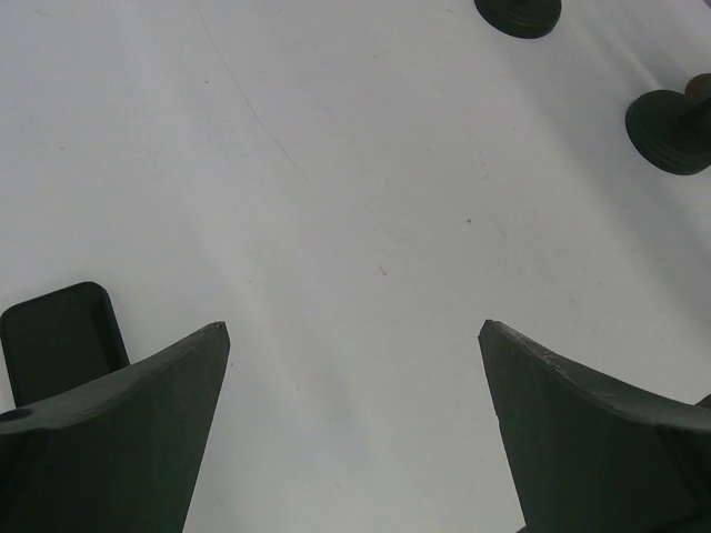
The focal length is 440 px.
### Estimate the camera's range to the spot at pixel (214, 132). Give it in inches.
16.2 inches

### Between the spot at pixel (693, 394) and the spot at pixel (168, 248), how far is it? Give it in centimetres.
49.8 centimetres

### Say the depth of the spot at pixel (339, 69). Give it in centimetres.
46.2 centimetres

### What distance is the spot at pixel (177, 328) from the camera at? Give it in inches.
13.5 inches

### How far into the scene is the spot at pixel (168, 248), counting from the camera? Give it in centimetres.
36.5 centimetres

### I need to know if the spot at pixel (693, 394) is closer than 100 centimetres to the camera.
yep

